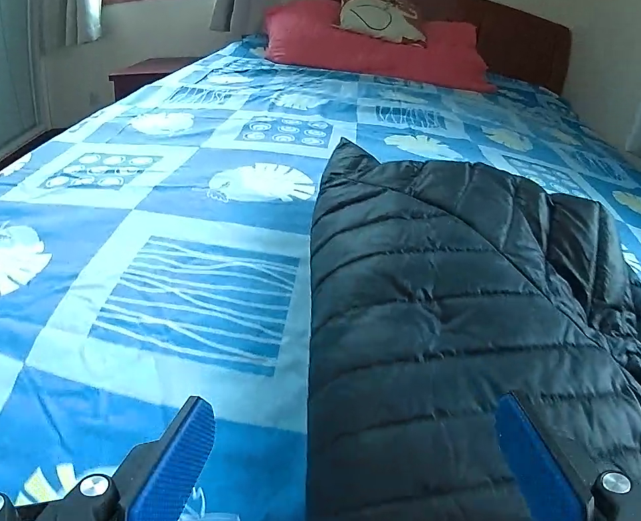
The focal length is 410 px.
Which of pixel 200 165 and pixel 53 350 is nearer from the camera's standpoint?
pixel 53 350

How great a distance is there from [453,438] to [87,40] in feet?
7.319

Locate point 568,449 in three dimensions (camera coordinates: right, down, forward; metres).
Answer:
(0.055, 0.042, 0.071)

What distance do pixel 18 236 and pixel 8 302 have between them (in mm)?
115

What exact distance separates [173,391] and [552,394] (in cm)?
23.6

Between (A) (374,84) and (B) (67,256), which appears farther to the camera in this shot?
(A) (374,84)

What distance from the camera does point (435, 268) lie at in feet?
0.816

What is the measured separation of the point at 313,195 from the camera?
1.631ft

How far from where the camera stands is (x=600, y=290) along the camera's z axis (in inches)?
9.57

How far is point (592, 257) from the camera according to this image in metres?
0.257

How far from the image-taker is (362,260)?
269mm

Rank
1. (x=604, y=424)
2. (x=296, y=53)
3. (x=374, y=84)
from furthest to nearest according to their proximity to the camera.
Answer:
(x=296, y=53) > (x=374, y=84) > (x=604, y=424)

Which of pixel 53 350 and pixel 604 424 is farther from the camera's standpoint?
pixel 53 350

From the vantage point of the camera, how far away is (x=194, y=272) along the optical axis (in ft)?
1.165

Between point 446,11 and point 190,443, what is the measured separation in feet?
6.042

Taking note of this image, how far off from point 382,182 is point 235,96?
25.67 inches

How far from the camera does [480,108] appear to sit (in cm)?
104.2

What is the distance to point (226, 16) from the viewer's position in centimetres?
150.9

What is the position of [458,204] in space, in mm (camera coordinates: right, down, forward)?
(106, -44, 297)

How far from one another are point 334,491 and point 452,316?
0.115 meters

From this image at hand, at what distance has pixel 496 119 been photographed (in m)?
0.957

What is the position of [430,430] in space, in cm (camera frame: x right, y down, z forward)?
(4.9, 7.8, 16.8)

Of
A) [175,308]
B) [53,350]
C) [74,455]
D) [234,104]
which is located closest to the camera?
[74,455]
